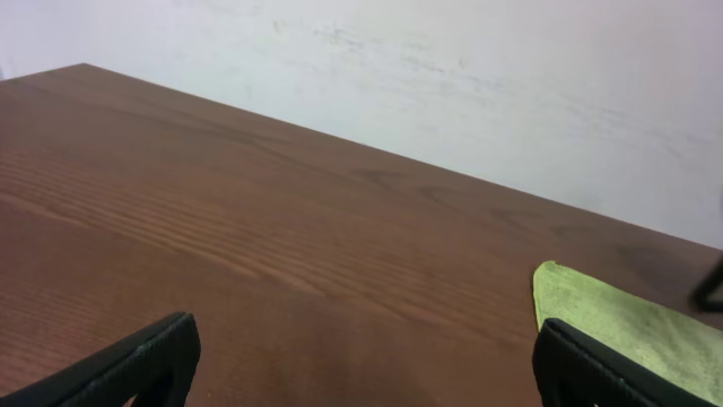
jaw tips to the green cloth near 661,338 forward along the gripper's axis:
216 mm
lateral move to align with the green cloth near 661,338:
318 mm right
